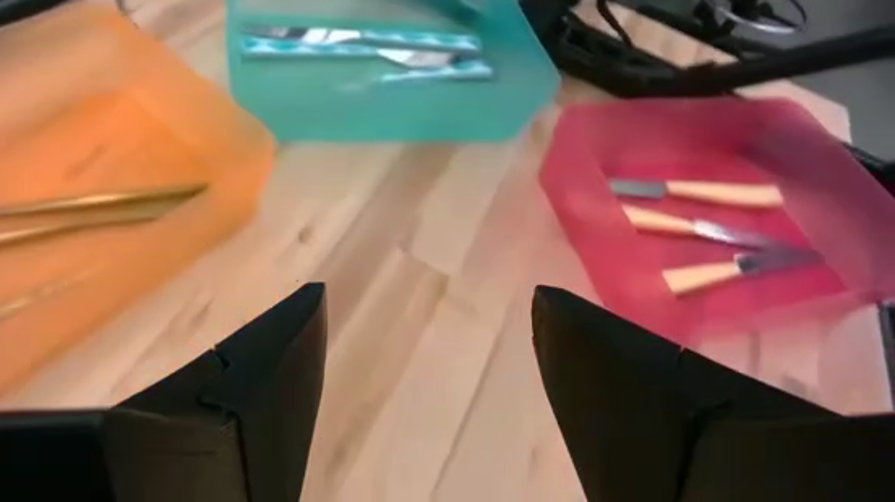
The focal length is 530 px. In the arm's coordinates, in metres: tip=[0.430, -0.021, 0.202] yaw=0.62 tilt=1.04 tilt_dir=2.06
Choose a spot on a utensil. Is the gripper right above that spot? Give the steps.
Utensil: at (723, 193)
Going straight down, the gripper lands at: (317, 497)
Error right in the picture ≈ 0.325 m
Error up in the picture ≈ 0.242 m
Picture right, in the arm's axes = (cos(yaw), sin(yaw)) = (cos(0.62), sin(0.62)) = (0.814, 0.581)
Picture up, in the arm's axes = (-sin(yaw), cos(yaw)) = (-0.581, 0.814)
Move = error right · picture right + error up · picture up = 0.325 · (0.814, 0.581) + 0.242 · (-0.581, 0.814) = (0.124, 0.386) m
Target = tip + move = (0.430, -0.021) + (0.124, 0.386) = (0.554, 0.365) m
Distance to move = √(0.124² + 0.386²) = 0.405 m
Lined up (within 0.02 m)? 0.405 ≥ 0.02, so no
